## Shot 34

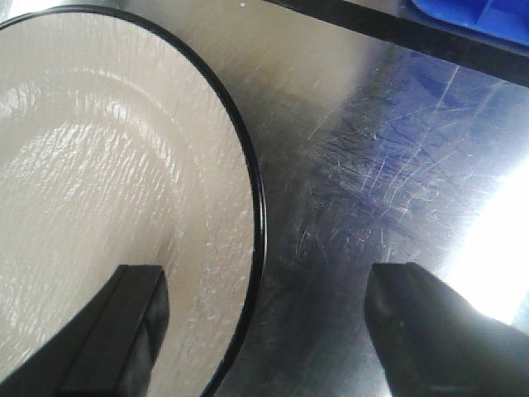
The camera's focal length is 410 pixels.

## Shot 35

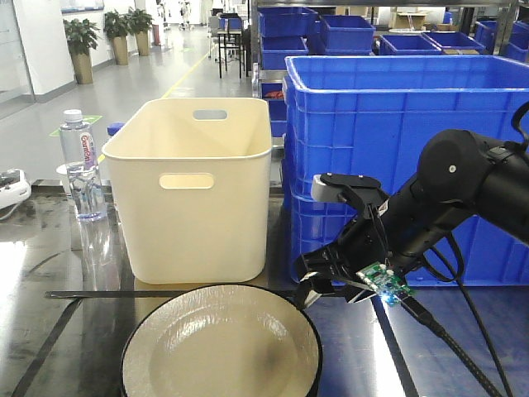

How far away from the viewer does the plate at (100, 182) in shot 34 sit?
Roughly 22.4 cm.
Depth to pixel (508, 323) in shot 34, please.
Roughly 20.8 cm.
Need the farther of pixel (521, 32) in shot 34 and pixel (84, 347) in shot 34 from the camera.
Pixel (521, 32) in shot 34.
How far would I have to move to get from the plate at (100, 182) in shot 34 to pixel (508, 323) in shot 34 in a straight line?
Roughly 22.5 cm.
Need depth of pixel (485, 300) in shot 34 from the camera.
Roughly 21.1 cm.
